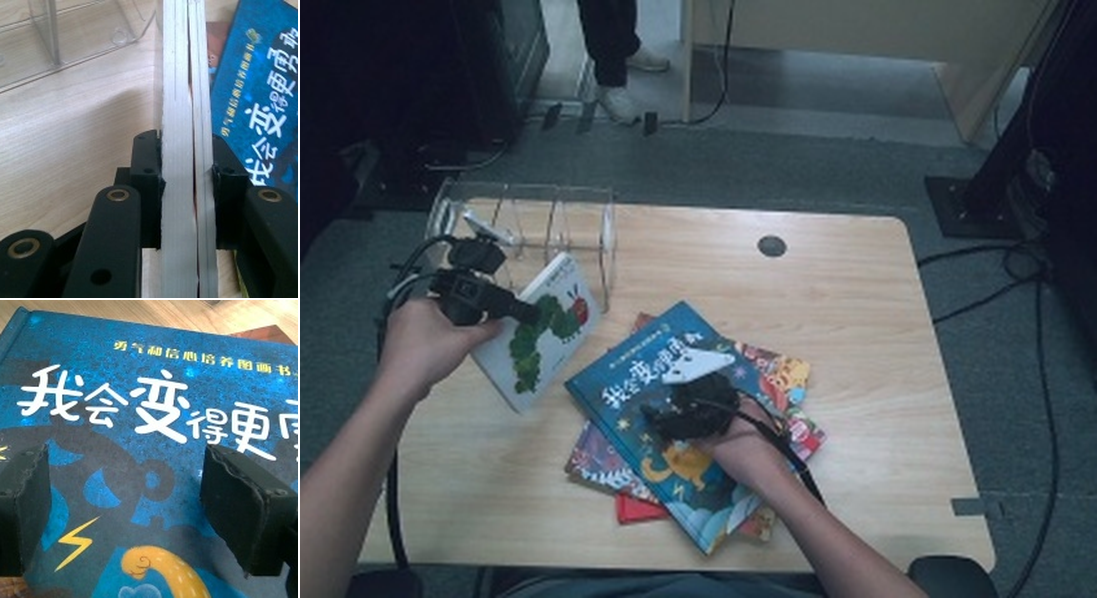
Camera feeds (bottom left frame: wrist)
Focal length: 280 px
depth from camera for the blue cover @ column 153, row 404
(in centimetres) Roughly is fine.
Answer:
13cm.
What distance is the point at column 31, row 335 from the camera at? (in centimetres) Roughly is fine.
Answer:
Somewhere near 15cm.
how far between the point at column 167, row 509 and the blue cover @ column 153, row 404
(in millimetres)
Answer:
50mm or so.
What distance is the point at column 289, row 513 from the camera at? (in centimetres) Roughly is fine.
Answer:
Somewhere near 7cm.
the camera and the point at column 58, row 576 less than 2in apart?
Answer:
no
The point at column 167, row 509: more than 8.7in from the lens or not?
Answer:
no
